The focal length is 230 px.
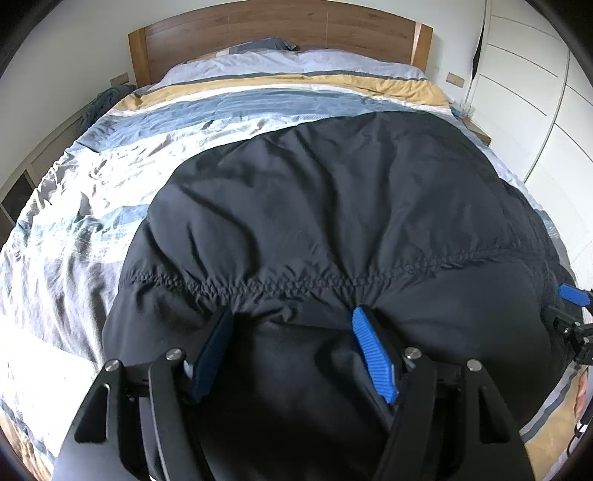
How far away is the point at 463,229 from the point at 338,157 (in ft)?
0.354

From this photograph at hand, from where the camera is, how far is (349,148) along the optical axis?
0.559 ft

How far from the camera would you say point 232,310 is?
12.1 centimetres

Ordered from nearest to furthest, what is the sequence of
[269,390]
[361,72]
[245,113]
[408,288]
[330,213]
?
[269,390] < [408,288] < [330,213] < [245,113] < [361,72]

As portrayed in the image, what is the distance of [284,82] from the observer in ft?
2.462

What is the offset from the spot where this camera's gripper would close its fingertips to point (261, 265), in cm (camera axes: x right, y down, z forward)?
(-1.9, -2.5, 0.2)

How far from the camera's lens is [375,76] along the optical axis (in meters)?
0.785

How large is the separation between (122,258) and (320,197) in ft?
0.930

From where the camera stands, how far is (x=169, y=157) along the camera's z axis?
1.330 ft

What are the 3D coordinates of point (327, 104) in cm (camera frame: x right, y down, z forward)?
(10.4, -44.4, 59.5)

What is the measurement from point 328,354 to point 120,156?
643mm

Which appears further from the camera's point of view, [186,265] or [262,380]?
[186,265]

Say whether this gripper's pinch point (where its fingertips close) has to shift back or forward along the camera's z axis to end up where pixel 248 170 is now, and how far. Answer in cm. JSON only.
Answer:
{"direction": "forward", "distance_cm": 3.6}

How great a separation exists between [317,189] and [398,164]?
0.222 feet

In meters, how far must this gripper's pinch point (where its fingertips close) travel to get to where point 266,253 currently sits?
0.036

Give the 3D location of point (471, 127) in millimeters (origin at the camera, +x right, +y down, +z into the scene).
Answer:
(1178, -804, 990)

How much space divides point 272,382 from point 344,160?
0.518 feet

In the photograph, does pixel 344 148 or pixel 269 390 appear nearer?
pixel 269 390

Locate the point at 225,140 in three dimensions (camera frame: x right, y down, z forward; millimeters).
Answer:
(-147, -233, 437)

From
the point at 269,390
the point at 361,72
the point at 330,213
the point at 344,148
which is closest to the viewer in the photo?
the point at 269,390

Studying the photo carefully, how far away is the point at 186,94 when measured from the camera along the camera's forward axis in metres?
0.727

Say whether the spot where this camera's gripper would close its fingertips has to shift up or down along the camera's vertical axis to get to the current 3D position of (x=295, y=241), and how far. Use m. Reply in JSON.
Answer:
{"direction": "up", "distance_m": 0.039}

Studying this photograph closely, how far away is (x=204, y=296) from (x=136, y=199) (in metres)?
0.324

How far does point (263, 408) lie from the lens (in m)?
0.086

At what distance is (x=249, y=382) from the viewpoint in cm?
9.6

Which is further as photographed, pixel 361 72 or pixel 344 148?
pixel 361 72

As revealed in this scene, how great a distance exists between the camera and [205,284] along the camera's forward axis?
5.01 inches
